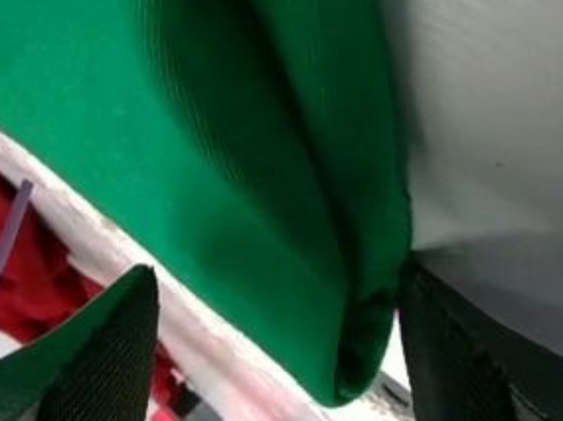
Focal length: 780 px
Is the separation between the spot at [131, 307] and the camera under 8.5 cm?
no

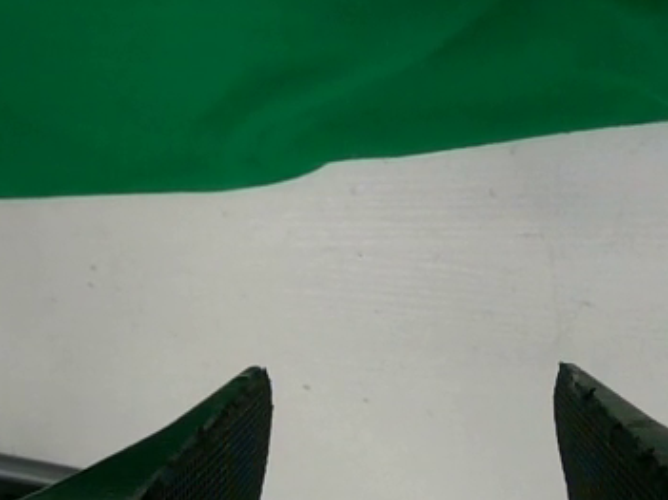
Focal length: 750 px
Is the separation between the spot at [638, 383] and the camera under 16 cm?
no

